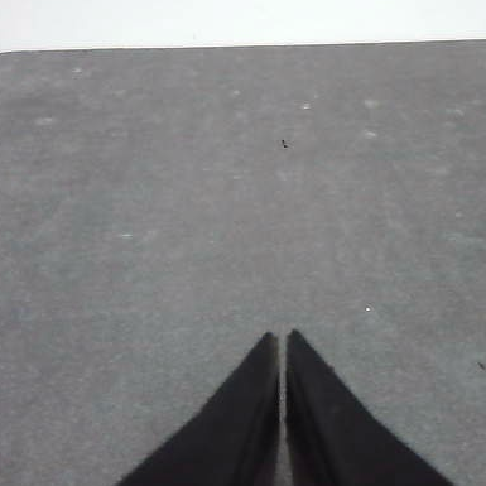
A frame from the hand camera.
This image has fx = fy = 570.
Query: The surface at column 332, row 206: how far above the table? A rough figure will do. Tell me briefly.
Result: Its height is 0 centimeters.
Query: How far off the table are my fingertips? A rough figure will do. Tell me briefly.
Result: The drop is 12 centimeters.
